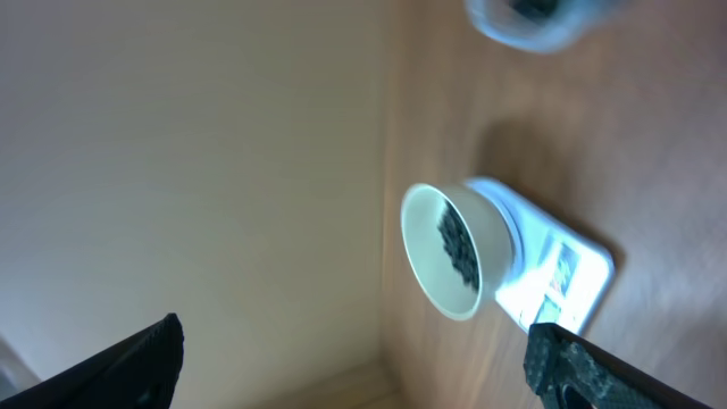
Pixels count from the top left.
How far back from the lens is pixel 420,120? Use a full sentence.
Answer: Pixel 420,120 lies at roughly 61 centimeters from the camera.
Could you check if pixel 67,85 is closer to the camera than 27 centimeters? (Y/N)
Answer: N
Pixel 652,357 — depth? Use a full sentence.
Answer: Measured from the camera, pixel 652,357 is 34 centimeters away.
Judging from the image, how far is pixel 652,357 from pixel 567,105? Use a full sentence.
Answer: Measured point to point, pixel 652,357 and pixel 567,105 are 25 centimeters apart.
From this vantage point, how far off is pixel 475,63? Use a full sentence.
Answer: The range from the camera to pixel 475,63 is 46 centimeters.
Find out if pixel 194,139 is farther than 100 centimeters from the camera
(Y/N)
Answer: N
